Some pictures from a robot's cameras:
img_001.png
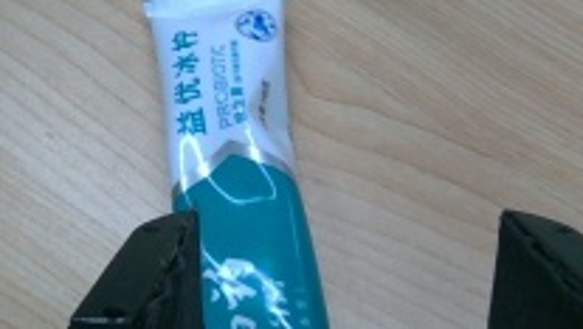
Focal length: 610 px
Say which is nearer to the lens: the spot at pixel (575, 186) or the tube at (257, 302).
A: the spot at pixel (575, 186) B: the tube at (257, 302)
B: the tube at (257, 302)
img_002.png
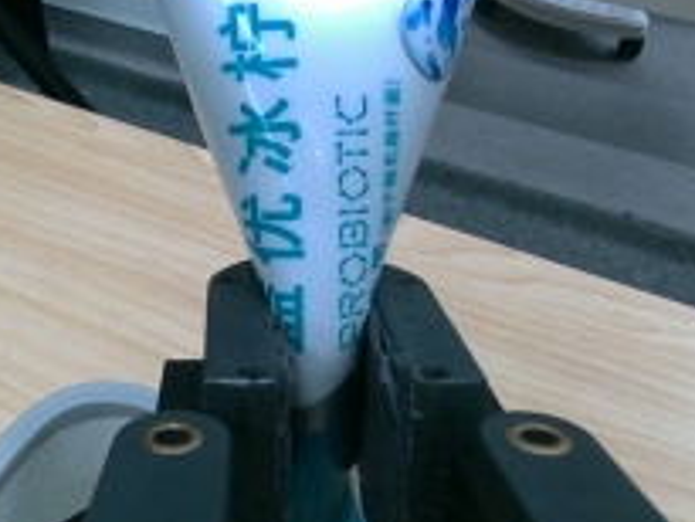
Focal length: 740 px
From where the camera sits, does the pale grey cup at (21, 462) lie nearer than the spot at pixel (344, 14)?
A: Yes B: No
B: No
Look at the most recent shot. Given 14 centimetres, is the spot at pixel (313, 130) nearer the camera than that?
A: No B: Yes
B: Yes
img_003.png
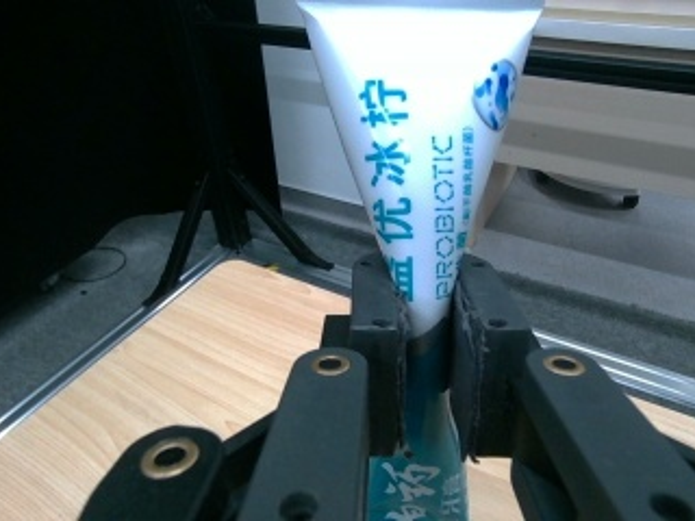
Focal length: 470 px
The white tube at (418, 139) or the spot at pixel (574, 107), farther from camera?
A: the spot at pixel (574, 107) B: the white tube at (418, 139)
A: the spot at pixel (574, 107)
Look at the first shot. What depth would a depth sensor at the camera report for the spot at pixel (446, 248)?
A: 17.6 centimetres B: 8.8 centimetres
A: 17.6 centimetres
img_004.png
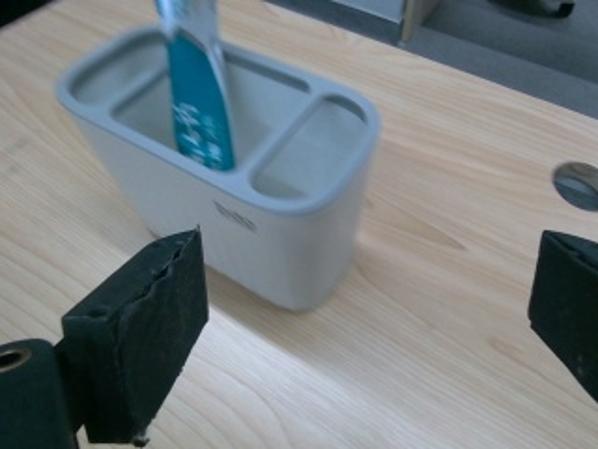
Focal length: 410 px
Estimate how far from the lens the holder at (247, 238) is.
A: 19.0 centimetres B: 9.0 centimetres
A: 19.0 centimetres
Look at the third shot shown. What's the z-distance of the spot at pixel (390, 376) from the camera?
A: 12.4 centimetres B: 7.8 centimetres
B: 7.8 centimetres
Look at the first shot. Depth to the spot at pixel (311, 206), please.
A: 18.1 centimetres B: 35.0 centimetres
A: 18.1 centimetres
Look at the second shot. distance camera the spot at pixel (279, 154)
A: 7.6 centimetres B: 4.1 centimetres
A: 7.6 centimetres
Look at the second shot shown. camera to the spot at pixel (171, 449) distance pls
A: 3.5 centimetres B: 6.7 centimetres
B: 6.7 centimetres
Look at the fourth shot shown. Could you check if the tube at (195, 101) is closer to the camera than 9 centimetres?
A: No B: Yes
A: No
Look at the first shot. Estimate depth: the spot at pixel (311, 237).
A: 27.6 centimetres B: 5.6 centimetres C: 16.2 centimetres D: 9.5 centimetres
C: 16.2 centimetres
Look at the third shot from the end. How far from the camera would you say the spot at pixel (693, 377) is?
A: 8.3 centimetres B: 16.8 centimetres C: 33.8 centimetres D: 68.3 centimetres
C: 33.8 centimetres
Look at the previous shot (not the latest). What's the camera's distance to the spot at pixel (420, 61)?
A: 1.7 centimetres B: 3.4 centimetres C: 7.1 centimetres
C: 7.1 centimetres
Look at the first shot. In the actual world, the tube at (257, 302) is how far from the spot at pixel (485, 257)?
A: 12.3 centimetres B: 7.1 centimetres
B: 7.1 centimetres
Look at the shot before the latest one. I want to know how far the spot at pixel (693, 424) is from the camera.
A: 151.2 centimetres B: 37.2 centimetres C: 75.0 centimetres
B: 37.2 centimetres
